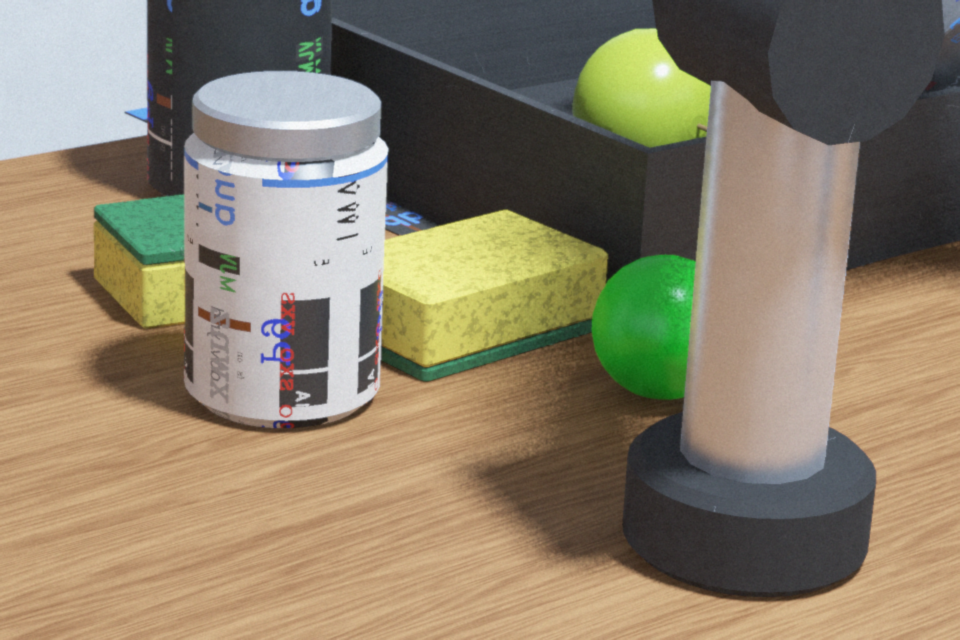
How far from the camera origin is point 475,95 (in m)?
1.084

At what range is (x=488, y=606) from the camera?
2.579 feet

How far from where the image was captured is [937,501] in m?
0.876

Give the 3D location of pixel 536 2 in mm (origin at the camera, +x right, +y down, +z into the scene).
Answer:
(31, -174, 1321)

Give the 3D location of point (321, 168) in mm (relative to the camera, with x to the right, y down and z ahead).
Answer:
(-57, -55, 870)

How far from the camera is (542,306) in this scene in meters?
0.985

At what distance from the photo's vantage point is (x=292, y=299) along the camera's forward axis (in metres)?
0.883

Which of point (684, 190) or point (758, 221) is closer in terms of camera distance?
point (758, 221)

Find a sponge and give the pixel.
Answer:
(484, 293)

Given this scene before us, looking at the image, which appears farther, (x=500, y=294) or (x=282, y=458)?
(x=500, y=294)

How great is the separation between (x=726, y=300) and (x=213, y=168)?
204 millimetres

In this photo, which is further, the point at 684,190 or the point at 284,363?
the point at 684,190

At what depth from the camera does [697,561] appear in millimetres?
797

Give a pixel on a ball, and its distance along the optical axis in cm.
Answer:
(647, 325), 91.8 cm

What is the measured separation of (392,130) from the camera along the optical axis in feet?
3.748

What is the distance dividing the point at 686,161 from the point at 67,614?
0.364m

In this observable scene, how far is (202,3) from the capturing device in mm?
1084

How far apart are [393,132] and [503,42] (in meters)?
0.192

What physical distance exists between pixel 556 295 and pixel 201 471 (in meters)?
0.189
